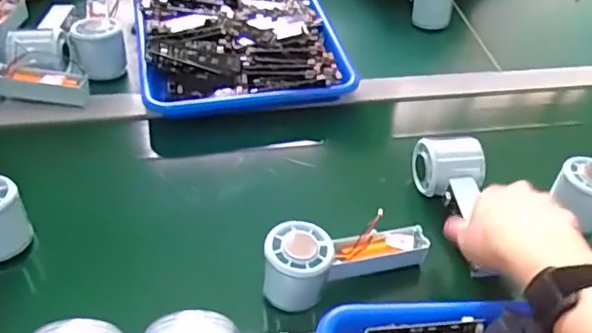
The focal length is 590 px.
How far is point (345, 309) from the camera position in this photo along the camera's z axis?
46.1 centimetres

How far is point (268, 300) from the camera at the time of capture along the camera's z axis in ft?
1.680

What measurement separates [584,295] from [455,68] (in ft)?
1.764

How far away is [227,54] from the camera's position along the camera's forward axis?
2.334 feet

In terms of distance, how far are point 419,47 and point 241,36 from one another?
0.271 meters

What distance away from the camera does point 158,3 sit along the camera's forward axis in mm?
766

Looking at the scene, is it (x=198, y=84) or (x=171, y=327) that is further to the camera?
(x=198, y=84)

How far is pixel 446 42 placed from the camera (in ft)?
2.780

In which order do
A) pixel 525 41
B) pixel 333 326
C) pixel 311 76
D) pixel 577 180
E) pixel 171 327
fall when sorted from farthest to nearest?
1. pixel 525 41
2. pixel 311 76
3. pixel 577 180
4. pixel 333 326
5. pixel 171 327

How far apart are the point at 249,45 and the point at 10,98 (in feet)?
0.930

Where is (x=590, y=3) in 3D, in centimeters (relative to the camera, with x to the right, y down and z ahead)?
(47.4, -26.2, 93.4)

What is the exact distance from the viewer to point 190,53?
0.701 m

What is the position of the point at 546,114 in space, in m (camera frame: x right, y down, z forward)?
(0.348, -0.072, 0.806)

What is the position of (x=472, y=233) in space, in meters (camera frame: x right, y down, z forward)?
(0.142, 0.054, 0.463)

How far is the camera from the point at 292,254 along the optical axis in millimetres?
479

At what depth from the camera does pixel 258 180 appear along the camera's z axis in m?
0.631

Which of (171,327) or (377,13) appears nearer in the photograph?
(171,327)

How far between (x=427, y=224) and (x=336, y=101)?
0.202 metres

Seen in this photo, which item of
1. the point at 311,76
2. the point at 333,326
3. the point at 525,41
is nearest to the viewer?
the point at 333,326

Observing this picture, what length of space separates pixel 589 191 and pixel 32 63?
590mm

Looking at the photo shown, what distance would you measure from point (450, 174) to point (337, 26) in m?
0.368

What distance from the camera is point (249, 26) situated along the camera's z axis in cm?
74.1

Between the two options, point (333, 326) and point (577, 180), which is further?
point (577, 180)
